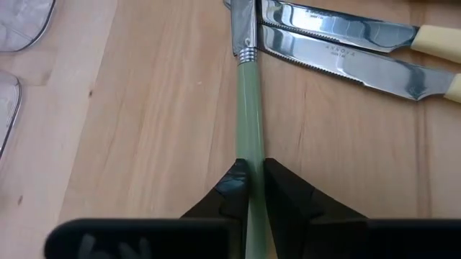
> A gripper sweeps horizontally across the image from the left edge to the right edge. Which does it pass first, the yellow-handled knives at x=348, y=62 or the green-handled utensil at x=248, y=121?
the green-handled utensil
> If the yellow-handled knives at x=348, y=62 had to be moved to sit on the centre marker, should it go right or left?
left
